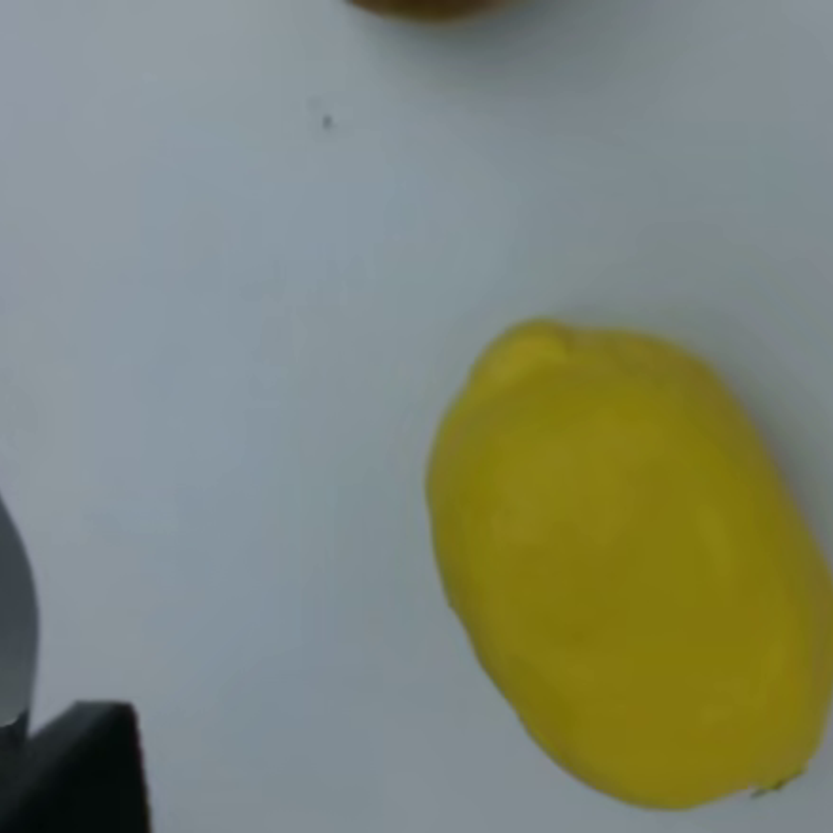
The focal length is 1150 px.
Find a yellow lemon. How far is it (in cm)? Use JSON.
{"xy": [638, 570], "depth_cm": 18.1}
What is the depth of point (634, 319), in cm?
22.4
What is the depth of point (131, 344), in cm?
22.8
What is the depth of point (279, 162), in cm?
21.6
